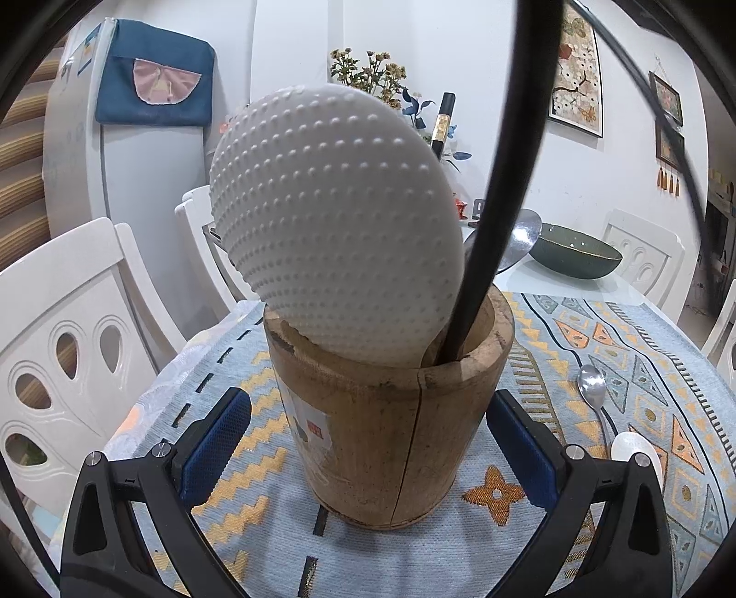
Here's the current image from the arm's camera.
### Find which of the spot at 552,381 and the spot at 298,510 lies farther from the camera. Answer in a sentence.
The spot at 552,381 is farther.

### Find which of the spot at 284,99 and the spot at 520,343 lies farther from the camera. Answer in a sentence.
The spot at 520,343 is farther.

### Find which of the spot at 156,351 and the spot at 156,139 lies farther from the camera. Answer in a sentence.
The spot at 156,351 is farther.

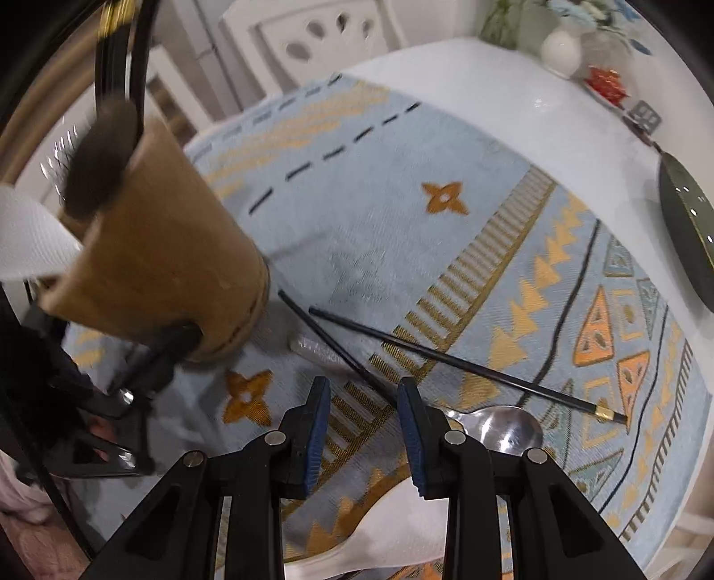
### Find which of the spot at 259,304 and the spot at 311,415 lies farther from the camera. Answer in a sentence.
The spot at 259,304 is farther.

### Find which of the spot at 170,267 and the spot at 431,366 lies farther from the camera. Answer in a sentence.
The spot at 431,366 is farther.

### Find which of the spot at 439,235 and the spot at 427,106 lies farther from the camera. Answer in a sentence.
The spot at 427,106 is farther.

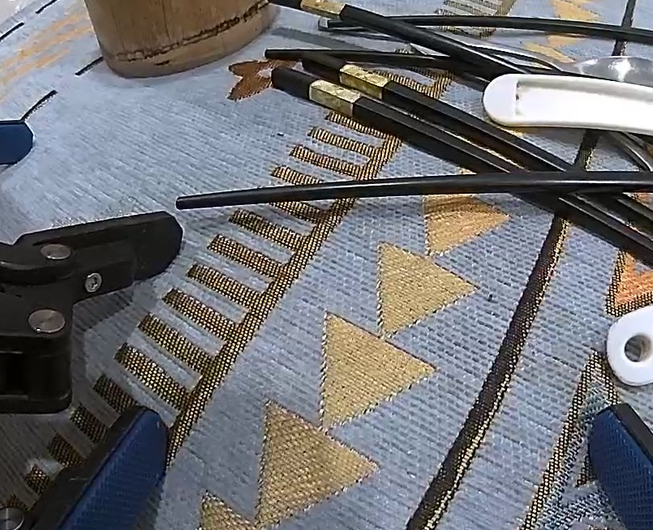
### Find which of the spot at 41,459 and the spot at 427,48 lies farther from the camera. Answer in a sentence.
The spot at 427,48 is farther.

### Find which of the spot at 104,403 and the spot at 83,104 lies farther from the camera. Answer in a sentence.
The spot at 83,104 is farther.

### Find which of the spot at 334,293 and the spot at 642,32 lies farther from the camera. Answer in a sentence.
The spot at 642,32 is farther.

